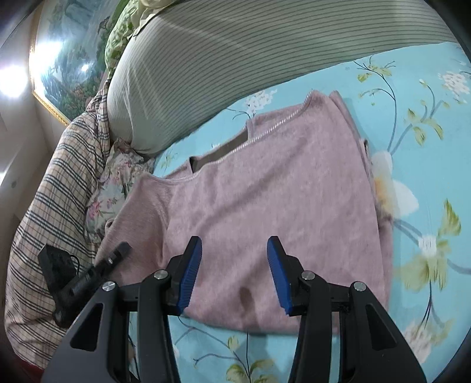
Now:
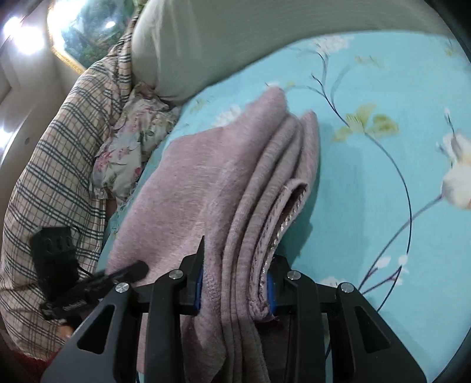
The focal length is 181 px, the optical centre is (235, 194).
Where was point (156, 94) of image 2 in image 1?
[132, 148]
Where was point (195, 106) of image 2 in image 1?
[164, 161]
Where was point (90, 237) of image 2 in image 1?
hidden
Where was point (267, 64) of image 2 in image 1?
[213, 126]
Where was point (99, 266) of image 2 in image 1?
hidden
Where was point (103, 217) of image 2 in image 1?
hidden
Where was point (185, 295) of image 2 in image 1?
on the gripper
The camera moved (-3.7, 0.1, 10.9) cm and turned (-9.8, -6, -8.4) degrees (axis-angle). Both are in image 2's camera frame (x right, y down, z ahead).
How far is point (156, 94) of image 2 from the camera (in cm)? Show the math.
In image 1: (132, 148)
Lens distortion: too large to triangulate
Depth by eye: about 53.8 cm
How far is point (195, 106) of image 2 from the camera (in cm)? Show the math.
In image 1: (164, 161)
Lens distortion: too large to triangulate
Depth by eye: about 41.0 cm
